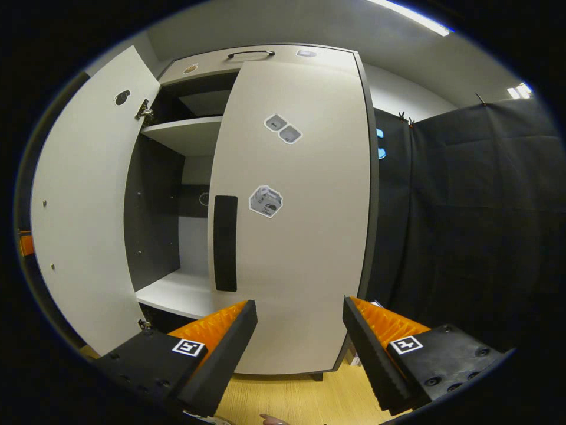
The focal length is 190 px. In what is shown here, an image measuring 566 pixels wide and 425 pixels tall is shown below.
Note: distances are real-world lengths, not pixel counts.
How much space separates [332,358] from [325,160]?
1.481 ft

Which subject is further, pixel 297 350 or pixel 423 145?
pixel 423 145

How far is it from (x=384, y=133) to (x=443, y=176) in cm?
48.7

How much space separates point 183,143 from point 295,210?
40.4 cm

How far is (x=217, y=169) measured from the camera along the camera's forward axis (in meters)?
0.265

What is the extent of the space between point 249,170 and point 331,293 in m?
0.255

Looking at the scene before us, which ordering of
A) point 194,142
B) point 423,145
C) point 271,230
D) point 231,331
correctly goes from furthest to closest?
point 423,145, point 194,142, point 271,230, point 231,331

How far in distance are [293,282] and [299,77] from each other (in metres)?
0.419

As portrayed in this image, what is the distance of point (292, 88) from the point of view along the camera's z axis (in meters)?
0.270

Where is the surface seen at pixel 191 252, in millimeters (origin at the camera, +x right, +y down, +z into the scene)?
(-305, 147, 560)

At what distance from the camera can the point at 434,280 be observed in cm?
71.8

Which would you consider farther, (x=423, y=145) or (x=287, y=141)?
(x=423, y=145)

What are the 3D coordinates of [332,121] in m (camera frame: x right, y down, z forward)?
(0.081, -0.174, 0.273)

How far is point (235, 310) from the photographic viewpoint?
12.2 cm

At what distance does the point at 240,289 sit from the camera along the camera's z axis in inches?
10.49

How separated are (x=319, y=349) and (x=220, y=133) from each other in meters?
0.488

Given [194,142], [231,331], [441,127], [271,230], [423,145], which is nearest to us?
[231,331]

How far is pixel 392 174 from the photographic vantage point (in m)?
0.979

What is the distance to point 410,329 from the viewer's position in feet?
0.222

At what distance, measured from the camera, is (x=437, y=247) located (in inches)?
29.60

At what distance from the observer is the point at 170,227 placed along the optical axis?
0.512 meters

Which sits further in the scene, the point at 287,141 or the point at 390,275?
the point at 390,275

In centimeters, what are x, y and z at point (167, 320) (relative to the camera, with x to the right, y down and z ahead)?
(-38.2, 38.4, 42.2)
